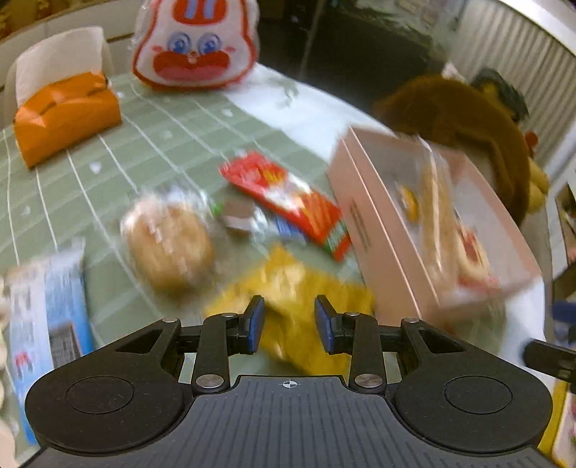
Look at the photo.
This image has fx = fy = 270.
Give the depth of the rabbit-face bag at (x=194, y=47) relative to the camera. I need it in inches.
12.5 inches
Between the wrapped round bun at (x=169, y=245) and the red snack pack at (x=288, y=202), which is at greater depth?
the red snack pack
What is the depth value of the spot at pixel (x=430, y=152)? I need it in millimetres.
266 millimetres
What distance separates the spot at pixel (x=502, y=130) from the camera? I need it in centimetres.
48.6 centimetres
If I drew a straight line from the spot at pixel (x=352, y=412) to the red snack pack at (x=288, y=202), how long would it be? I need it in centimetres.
20.8 centimetres
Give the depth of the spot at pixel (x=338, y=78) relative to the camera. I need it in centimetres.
190.4 centimetres
